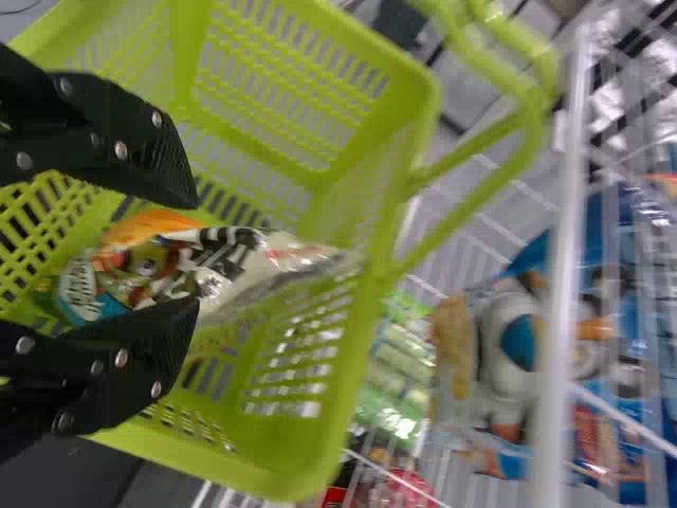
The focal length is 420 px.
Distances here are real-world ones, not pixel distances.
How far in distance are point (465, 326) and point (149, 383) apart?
0.357m

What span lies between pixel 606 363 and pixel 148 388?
0.331m

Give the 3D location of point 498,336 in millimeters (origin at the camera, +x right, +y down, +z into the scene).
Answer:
(148, 81, 395)

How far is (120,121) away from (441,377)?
0.397 metres

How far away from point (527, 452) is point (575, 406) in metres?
0.059

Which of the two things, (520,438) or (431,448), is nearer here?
(520,438)

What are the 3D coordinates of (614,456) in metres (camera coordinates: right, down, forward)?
(0.190, 0.145, 0.290)

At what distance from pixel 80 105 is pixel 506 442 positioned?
37.9 cm

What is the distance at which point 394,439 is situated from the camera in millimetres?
647

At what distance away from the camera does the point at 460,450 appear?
1.387ft

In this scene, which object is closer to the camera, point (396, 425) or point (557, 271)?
point (557, 271)

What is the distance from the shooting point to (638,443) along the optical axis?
28.1 centimetres

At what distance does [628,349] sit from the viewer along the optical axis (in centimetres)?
31.7

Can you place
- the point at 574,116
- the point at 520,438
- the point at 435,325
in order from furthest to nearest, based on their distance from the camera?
1. the point at 435,325
2. the point at 520,438
3. the point at 574,116

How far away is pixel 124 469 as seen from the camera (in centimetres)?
56.1

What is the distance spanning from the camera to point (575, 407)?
0.315 metres

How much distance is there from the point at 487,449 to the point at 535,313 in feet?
0.443

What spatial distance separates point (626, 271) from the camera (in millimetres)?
347

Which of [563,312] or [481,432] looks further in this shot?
[481,432]

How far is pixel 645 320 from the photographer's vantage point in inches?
12.60

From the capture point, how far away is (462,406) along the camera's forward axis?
0.393m

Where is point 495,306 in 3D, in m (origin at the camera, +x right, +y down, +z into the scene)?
(0.152, 0.055, 0.417)

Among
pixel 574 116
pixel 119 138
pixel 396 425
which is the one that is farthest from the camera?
pixel 396 425
